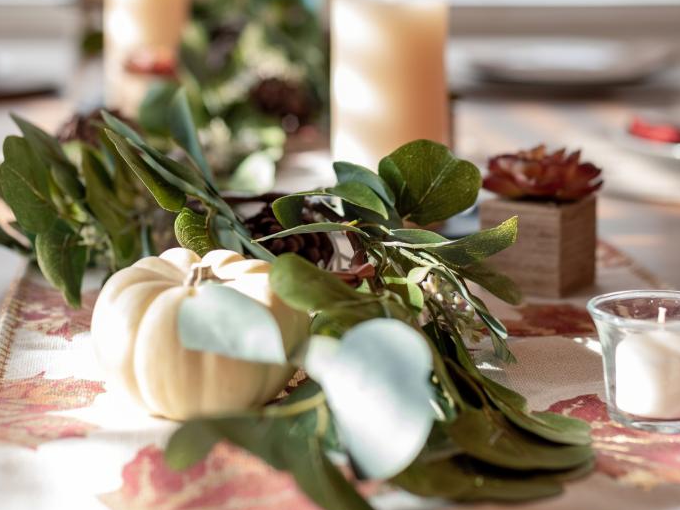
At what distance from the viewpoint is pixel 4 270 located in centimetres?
88

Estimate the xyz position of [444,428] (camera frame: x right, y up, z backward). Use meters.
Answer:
(0.04, -0.07, -0.50)

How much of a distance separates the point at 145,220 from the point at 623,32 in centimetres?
258

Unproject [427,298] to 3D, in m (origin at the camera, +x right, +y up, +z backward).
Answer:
(0.04, -0.02, -0.59)

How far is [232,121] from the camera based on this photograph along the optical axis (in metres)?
1.32

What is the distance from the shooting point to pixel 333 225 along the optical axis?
0.56 meters

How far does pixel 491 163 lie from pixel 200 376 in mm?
337

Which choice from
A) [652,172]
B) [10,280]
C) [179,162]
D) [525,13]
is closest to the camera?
[179,162]

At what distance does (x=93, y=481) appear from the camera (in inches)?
19.4

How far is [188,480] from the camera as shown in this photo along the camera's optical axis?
19.3 inches

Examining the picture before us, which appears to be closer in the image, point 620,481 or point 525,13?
point 620,481

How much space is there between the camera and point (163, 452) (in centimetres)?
49

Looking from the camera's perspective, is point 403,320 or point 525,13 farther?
point 525,13

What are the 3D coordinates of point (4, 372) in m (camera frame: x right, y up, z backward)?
(-0.18, -0.06, -0.63)

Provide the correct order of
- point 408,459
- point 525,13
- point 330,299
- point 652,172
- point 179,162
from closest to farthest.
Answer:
point 408,459 < point 330,299 < point 179,162 < point 652,172 < point 525,13

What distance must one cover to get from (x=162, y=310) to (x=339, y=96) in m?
0.49

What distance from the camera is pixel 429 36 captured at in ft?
3.17

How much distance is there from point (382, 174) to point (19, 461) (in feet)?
0.80

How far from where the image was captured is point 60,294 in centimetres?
80

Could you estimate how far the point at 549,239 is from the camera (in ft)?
2.61

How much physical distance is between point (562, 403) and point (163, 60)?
3.42 ft

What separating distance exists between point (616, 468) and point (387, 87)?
52cm

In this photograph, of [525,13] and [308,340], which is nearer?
[308,340]
